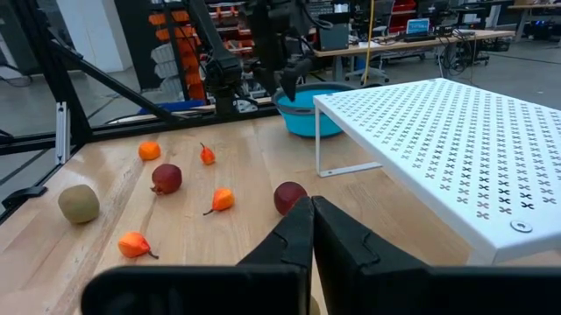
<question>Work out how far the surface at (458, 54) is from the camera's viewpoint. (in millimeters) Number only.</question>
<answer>2849</answer>
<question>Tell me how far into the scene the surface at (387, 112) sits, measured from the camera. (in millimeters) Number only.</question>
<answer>339</answer>
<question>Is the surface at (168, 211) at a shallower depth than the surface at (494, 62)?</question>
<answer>Yes.</answer>
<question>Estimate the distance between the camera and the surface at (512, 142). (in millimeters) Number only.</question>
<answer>251</answer>
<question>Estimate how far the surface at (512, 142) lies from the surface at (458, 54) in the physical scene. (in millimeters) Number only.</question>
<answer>3213</answer>
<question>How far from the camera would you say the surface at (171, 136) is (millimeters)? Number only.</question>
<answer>703</answer>
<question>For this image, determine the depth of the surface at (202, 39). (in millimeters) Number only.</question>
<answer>692</answer>
